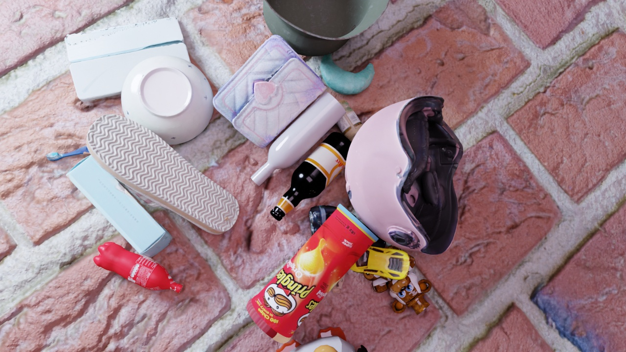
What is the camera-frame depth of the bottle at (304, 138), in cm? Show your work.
Edge pixels: (337, 100), (254, 182)
Real size across the line of sight: about 20.1 cm
Size in pixels = sqrt((337 - 254)^2 + (182 - 100)^2) = 117 px
Focal length: about 450 px
Depth = focal length * real size / size in pixels = 450 * 20.1 / 117 = 77.3 cm
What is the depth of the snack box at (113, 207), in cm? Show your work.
Edge pixels: (77, 163), (161, 250)
Real size across the line of sight: about 19.0 cm
Size in pixels = sqrt((161 - 77)^2 + (250 - 163)^2) = 121 px
Depth = focal length * real size / size in pixels = 450 * 19.0 / 121 = 70.7 cm
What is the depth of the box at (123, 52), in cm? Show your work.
Edge pixels: (69, 69), (185, 44)
Real size across the line of sight: about 20.7 cm
Size in pixels = sqrt((185 - 69)^2 + (69 - 44)^2) = 119 px
Depth = focal length * real size / size in pixels = 450 * 20.7 / 119 = 78.3 cm
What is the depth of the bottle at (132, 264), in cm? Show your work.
Edge pixels: (97, 249), (182, 289)
Real size across the line of sight: about 14.6 cm
Size in pixels = sqrt((182 - 97)^2 + (289 - 249)^2) = 94 px
Depth = focal length * real size / size in pixels = 450 * 14.6 / 94 = 69.9 cm
